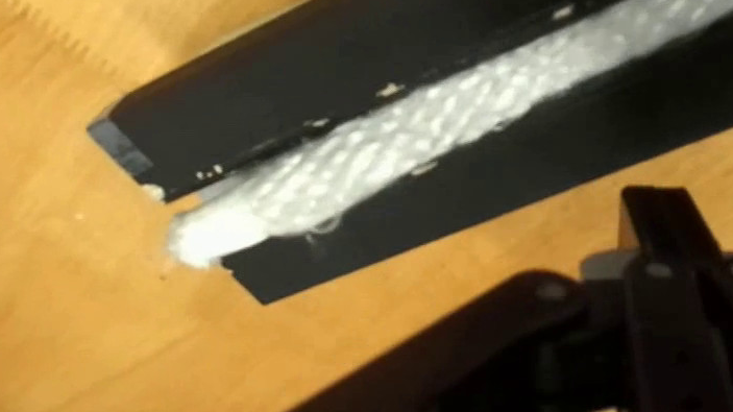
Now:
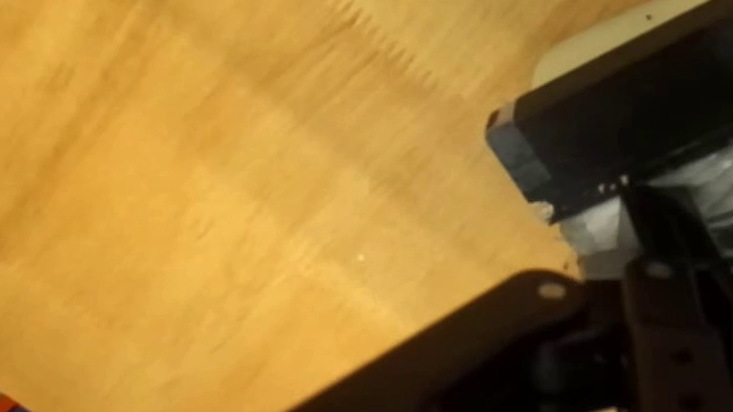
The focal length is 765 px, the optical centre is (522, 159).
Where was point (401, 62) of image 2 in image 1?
[78, 50]
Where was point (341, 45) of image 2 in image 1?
[19, 34]
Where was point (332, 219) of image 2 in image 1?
[46, 184]
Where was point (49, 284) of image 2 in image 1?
out of view
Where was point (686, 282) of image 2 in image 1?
on the gripper
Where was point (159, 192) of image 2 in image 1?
out of view
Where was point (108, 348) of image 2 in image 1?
out of view
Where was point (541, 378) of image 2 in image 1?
on the gripper
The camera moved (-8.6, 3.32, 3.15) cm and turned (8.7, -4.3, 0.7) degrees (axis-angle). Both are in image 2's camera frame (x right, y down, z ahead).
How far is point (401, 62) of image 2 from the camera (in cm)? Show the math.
In image 1: (78, 50)
Lens distortion: small
Corrected for the turn = (78, 50) rotated by (-8.7, 4.3, -0.7) degrees = (155, 174)
Shift in x = 155 - 401 = -246 px
Pixels from centre = 155 - 522 = -367 px
Depth = (focal length * move right - pixels from centre * move ahead) / shift = (765 * (-8.6) - (-367) * 3.15) / (-246) = (-6579 - (-1156.05)) / (-246) = -5422.95 / (-246) = 22.0 cm
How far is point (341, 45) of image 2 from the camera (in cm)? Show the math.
In image 1: (19, 34)
Lens distortion: small
Corrected for the turn = (19, 34) rotated by (-8.7, 4.3, -0.7) degrees = (102, 160)
Shift in x = 102 - 341 = -239 px
Pixels from centre = 102 - 522 = -420 px
Depth = (focal length * move right - pixels from centre * move ahead) / shift = (765 * (-8.6) - (-420) * 3.15) / (-239) = (-6579 - (-1323)) / (-239) = -5256 / (-239) = 22.0 cm
